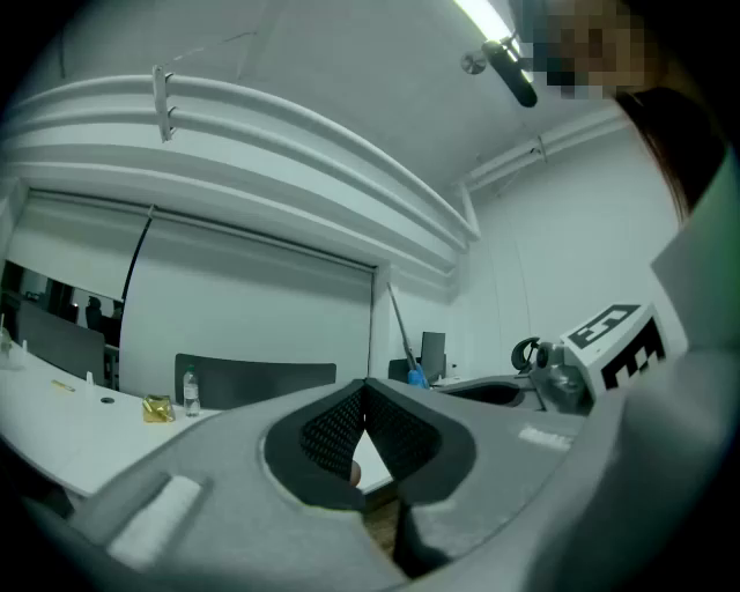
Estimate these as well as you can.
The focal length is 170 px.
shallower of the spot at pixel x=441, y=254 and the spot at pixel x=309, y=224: the spot at pixel x=309, y=224
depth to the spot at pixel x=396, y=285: 4.8 ft
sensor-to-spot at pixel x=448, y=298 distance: 6.7 ft
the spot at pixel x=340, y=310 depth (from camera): 4.5 ft
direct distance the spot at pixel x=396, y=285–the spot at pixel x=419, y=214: 2.0 ft
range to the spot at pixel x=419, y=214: 4.0 ft
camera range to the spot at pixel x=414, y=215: 4.0 ft
